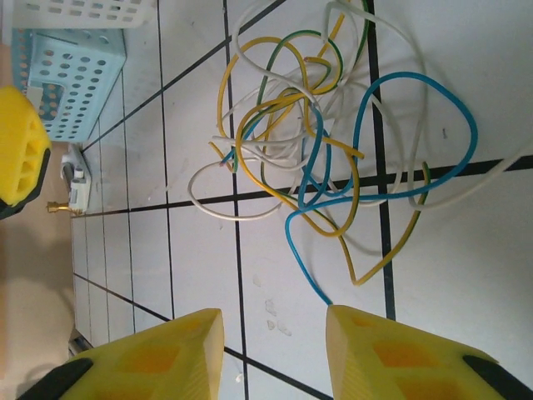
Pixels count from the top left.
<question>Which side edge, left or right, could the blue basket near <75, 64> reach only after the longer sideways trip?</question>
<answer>right</answer>
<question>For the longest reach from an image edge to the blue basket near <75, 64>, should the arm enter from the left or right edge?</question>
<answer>right</answer>
